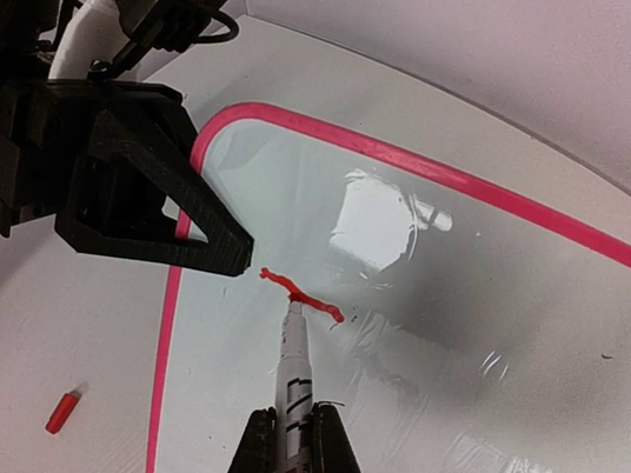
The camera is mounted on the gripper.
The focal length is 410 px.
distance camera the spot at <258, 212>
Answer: ~14.7 centimeters
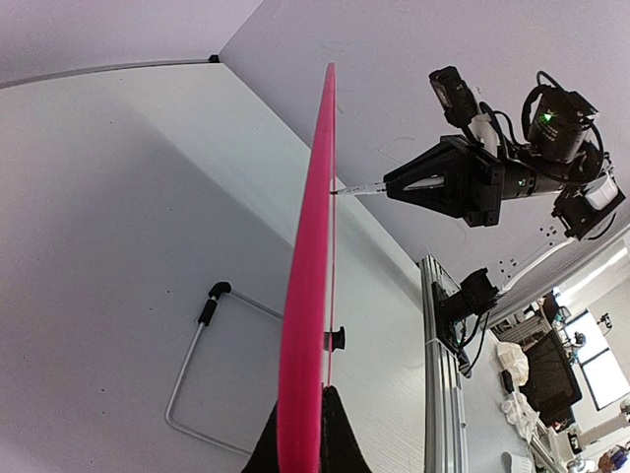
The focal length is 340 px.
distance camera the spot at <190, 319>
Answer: ~28.2 centimeters
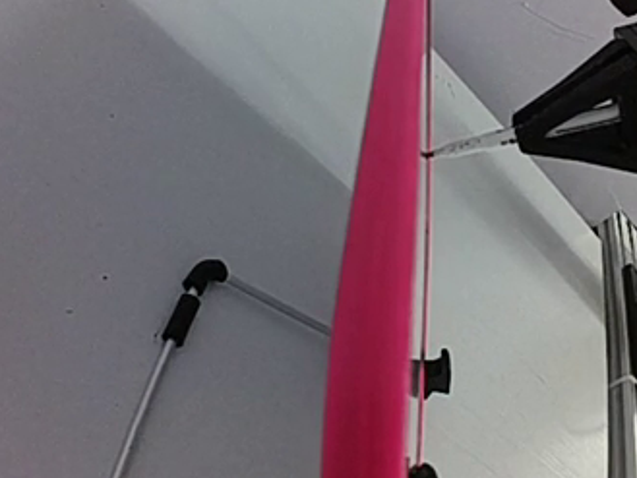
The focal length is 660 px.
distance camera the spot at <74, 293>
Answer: ~27.9 centimeters
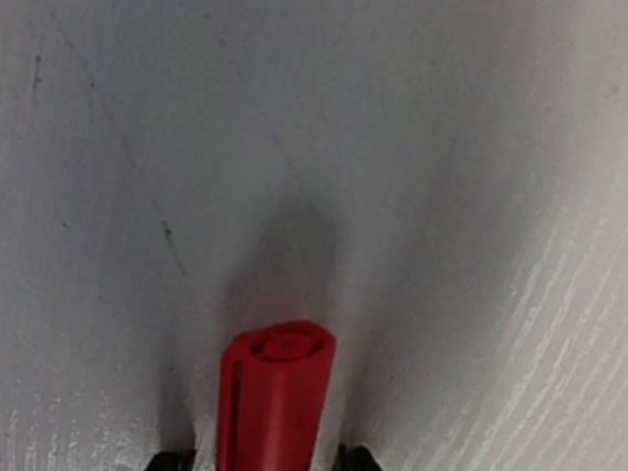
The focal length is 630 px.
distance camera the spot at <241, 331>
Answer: ~8.9 centimeters
